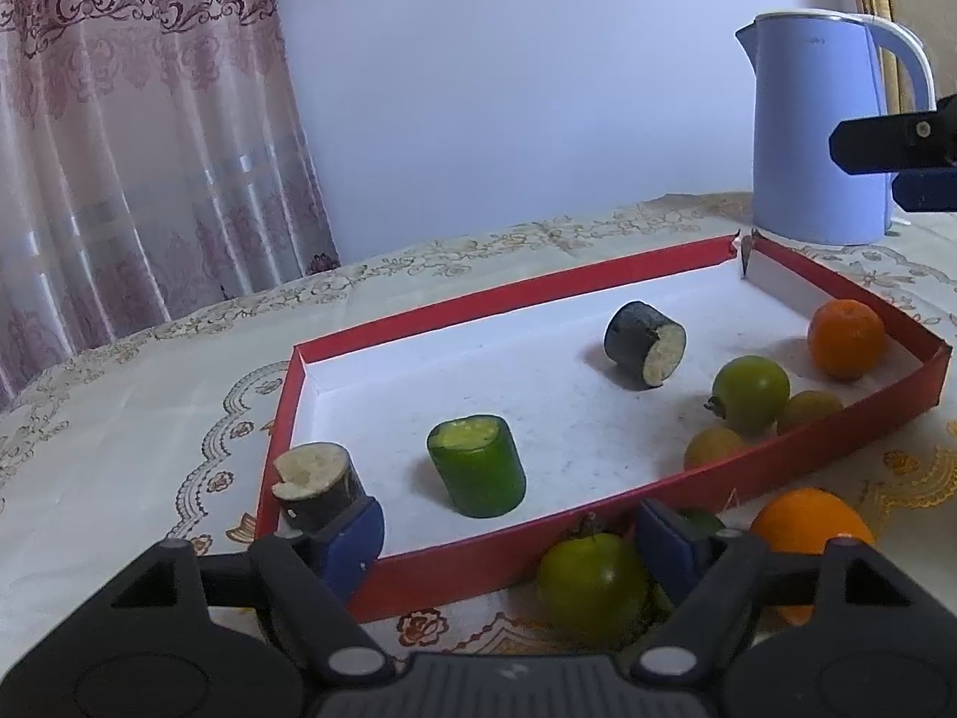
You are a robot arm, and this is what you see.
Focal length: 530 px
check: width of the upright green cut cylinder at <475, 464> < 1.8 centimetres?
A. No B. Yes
A

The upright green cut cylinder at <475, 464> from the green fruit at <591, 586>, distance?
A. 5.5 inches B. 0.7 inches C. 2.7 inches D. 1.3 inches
C

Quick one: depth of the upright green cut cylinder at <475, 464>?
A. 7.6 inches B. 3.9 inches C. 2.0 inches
A

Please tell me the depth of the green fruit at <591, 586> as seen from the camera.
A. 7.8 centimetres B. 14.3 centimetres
B

